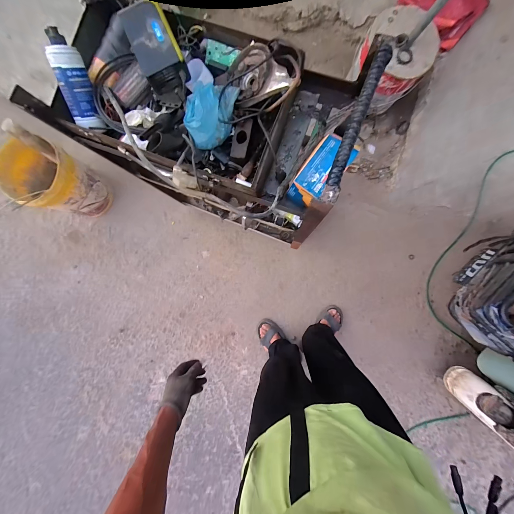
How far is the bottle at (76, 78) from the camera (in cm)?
50.6
